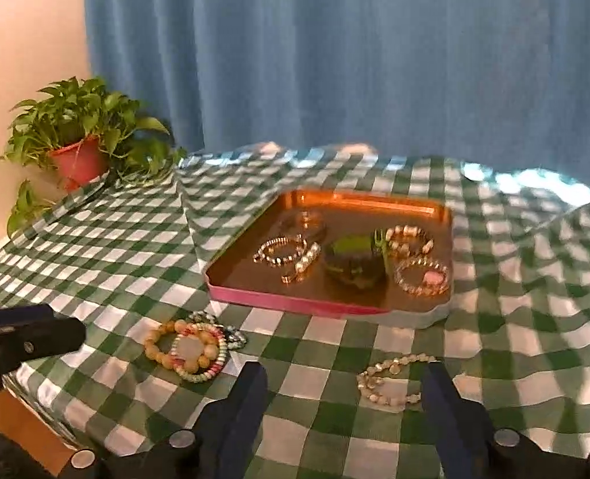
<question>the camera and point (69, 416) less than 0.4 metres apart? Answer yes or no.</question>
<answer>yes</answer>
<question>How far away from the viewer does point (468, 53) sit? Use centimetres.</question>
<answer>about 48.5 centimetres</answer>
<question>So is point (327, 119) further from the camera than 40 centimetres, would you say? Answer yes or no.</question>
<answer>yes</answer>
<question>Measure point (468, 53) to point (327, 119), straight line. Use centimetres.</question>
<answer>about 32.0 centimetres</answer>
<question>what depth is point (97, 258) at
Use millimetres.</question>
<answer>about 475 millimetres</answer>
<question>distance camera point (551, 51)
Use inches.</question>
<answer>about 16.6 inches</answer>
